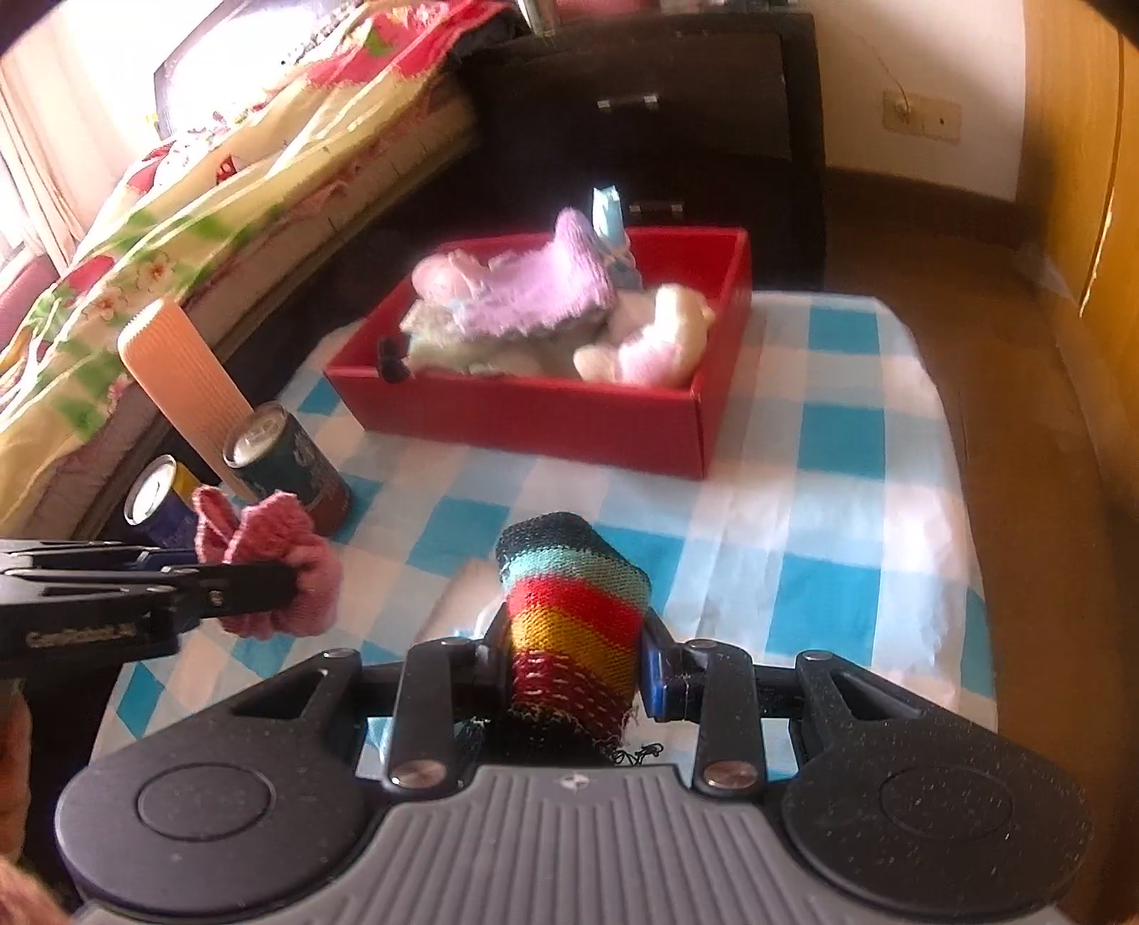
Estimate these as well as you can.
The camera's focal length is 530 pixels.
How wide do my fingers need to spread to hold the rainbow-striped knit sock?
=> ~3cm
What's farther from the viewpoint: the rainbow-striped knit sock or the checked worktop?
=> the checked worktop
